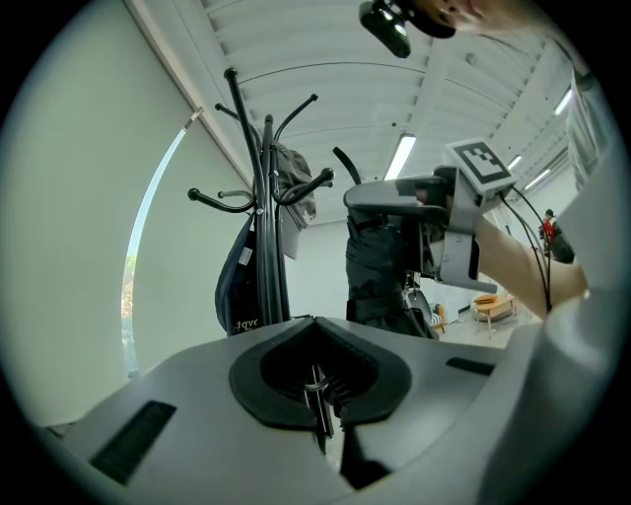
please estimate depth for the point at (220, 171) Approx. 112.9 centimetres.
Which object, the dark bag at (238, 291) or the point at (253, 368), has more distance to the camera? The dark bag at (238, 291).
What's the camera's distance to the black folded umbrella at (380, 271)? Approx. 14.2 centimetres.
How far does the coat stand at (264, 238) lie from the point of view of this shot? Approx. 22.8 centimetres.
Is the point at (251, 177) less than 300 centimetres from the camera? Yes.
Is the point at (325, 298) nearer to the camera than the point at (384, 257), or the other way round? The point at (384, 257).
